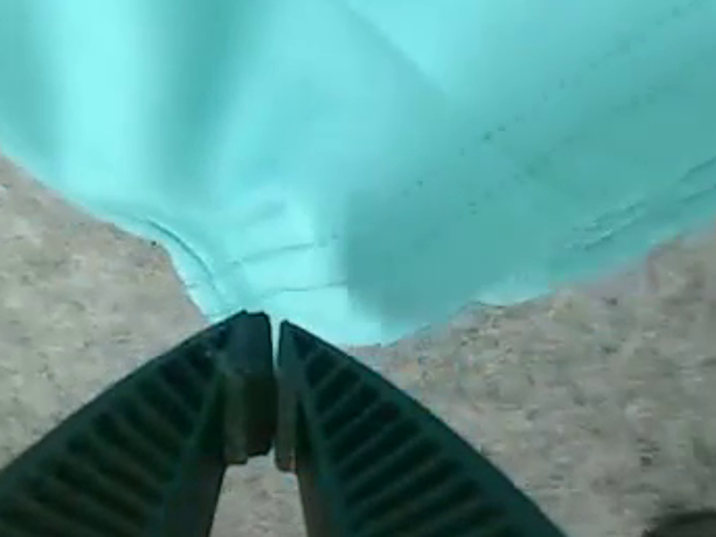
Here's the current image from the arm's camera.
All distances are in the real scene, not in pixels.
Euclidean distance the spot at pixel [486, 46] to the spot at pixel [346, 533]: 77 mm
relative depth the spot at pixel [513, 302] wrt the spot at pixel [644, 232]: 27 mm
depth reading for the spot at pixel [346, 533]: 94 mm
nearer to lens (the spot at pixel [486, 46] / the spot at pixel [398, 396]): the spot at pixel [398, 396]
the spot at pixel [648, 496] distance from viewpoint: 214 mm
d(the spot at pixel [513, 302], the spot at pixel [144, 313]): 77 mm
